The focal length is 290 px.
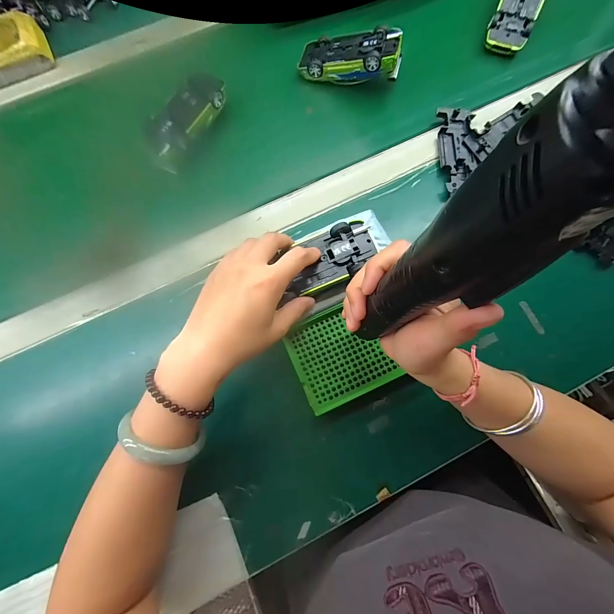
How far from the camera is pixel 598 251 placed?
32.2cm

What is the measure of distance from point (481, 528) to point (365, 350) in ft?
0.524

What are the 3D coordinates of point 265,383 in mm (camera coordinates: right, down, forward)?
(-49, 90, 335)

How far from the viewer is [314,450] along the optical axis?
1.078 ft

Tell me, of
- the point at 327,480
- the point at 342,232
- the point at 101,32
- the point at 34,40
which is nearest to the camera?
the point at 342,232

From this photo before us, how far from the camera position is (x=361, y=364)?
11.57 inches

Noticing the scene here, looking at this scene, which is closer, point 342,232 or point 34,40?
point 342,232

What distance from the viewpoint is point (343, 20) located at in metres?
0.436

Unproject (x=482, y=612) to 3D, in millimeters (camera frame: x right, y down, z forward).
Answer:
(98, 170, 159)

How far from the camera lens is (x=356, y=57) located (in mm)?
360

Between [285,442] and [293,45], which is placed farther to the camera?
[293,45]

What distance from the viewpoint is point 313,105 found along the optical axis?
1.292ft

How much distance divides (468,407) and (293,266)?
0.638ft

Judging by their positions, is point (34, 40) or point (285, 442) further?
point (34, 40)

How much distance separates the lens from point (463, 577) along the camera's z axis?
6.80 inches

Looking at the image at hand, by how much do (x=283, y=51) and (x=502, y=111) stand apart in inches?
12.35

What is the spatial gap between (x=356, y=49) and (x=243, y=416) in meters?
0.469

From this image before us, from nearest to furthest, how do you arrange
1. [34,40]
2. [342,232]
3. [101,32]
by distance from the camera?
[342,232], [34,40], [101,32]

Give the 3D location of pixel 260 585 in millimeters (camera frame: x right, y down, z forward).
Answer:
(-68, 407, 419)

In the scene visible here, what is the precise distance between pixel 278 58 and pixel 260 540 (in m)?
0.599

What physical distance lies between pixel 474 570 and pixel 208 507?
0.737ft

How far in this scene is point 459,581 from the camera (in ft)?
0.565

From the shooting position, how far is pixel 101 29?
0.428m
